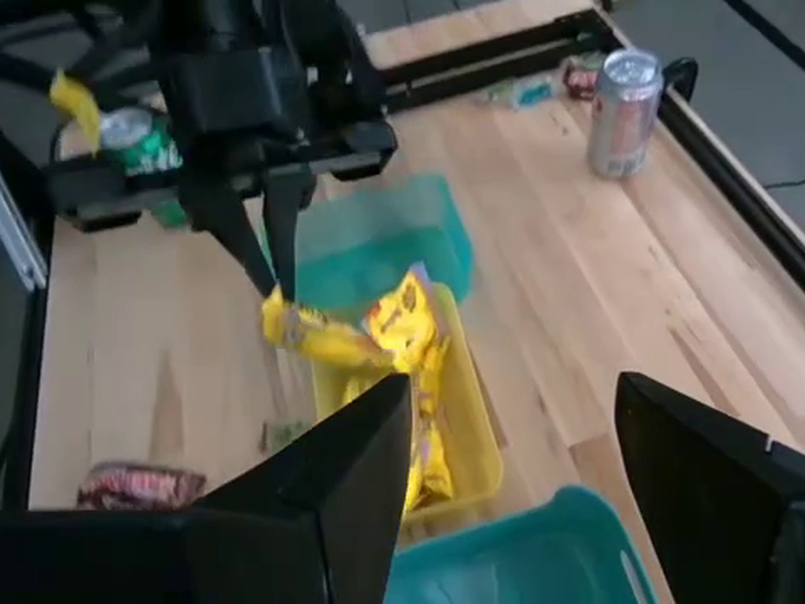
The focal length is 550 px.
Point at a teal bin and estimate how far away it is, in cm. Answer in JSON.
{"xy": [550, 556], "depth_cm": 40.9}
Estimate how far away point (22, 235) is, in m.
0.583
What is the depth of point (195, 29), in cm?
28.9
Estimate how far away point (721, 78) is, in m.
2.004
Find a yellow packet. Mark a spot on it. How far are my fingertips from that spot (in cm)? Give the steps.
Where the fingertips would meet: at (522, 395), depth ≈ 10.9 cm
Yellow packet: at (301, 329), depth ≈ 31.2 cm
Forward = object depth − fingertip depth = 31.2 − 10.9 = 20.3 cm
Right of the fingertips ≈ -10.7 cm
Down from the fingertips ≈ -0.3 cm
Distance = √(forward² + right² + down²) = √(20.3² + (-10.7)² + (-0.3)²) = 22.9 cm
